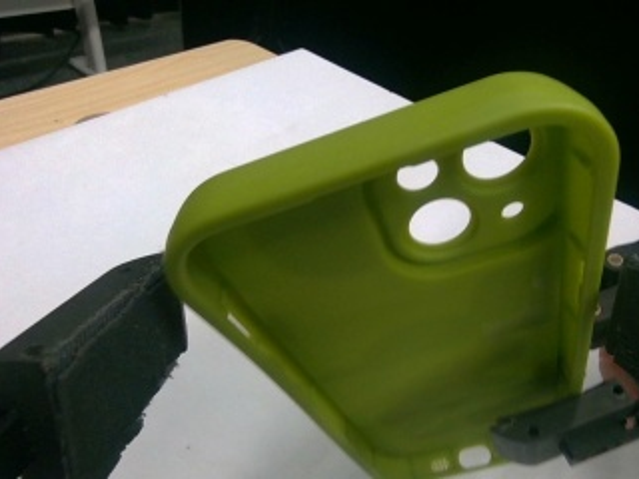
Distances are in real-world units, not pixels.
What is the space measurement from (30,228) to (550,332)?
281 mm

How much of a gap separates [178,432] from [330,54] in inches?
42.87

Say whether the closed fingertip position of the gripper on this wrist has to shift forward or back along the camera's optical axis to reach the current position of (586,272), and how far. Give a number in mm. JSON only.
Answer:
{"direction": "back", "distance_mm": 20}

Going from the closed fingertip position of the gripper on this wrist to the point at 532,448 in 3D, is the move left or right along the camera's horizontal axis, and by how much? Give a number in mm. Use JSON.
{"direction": "right", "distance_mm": 42}

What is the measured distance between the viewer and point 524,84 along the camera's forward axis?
0.241ft

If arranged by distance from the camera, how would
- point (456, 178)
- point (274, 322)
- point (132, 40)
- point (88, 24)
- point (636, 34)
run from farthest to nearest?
1. point (132, 40)
2. point (88, 24)
3. point (636, 34)
4. point (274, 322)
5. point (456, 178)

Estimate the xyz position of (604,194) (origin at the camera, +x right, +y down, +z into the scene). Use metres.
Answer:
(0.053, -0.008, 0.077)

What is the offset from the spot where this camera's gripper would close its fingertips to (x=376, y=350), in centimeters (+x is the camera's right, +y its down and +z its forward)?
(-0.3, 2.4, 0.9)

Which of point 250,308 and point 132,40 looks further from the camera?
point 132,40

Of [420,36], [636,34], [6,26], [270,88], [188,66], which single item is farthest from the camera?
[6,26]

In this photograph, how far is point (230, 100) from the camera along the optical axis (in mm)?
404

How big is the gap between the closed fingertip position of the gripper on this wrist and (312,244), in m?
0.027

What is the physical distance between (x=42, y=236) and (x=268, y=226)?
0.757ft

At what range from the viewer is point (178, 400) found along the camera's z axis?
208mm

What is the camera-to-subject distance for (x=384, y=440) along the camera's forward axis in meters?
0.157

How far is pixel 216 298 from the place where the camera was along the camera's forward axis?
0.298 feet

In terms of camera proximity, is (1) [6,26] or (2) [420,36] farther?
(1) [6,26]

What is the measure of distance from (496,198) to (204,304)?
0.209 ft

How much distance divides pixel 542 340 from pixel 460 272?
0.042 metres

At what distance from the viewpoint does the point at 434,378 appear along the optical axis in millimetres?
131

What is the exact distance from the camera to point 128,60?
1819 millimetres

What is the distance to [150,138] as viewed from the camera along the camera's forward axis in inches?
13.66

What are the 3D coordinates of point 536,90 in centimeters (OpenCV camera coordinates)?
(3.7, -2.5, 7.1)

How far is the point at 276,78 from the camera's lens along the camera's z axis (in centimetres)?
44.9

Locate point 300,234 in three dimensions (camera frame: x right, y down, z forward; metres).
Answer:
(-0.004, -0.001, 0.094)

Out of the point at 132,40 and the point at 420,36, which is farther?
the point at 132,40

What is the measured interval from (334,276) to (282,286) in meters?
0.012
